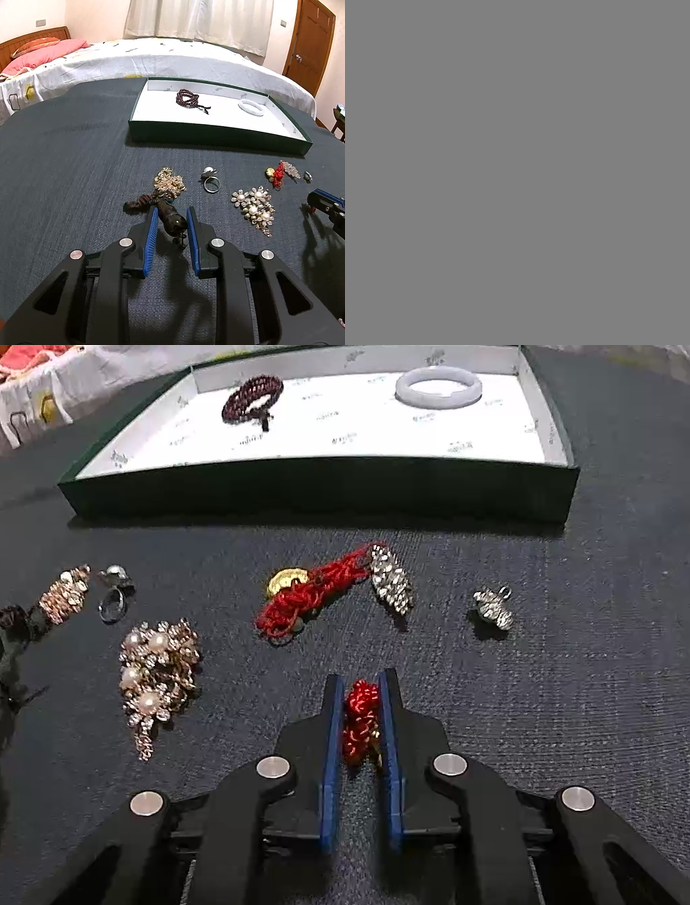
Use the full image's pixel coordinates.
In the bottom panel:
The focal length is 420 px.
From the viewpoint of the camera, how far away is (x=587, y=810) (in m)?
0.063

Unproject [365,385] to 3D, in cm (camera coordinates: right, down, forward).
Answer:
(1.6, -19.7, 30.1)

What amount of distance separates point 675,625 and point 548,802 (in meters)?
0.122

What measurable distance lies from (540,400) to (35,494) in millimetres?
449

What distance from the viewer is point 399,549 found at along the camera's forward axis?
186 mm

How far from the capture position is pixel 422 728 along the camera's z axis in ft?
0.307

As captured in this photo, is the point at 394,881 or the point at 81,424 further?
the point at 81,424

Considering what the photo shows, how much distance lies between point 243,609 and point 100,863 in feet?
0.440

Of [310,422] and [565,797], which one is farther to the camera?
[310,422]

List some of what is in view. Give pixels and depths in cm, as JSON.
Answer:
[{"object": "red knotted charm", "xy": [362, 721], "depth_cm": 12.7}, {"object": "green tray", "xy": [323, 494], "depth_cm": 19.5}]

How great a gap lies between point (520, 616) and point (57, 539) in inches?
12.00

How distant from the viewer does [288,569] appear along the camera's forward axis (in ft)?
0.590

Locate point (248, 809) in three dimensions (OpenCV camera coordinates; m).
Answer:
(-0.018, 0.034, 0.069)

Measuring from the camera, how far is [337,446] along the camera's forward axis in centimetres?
24.6

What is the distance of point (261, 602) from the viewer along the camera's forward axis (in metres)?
0.180

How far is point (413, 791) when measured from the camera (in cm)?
7.6

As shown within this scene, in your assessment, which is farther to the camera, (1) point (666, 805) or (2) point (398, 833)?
(1) point (666, 805)

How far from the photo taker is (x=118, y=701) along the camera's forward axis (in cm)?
15.9
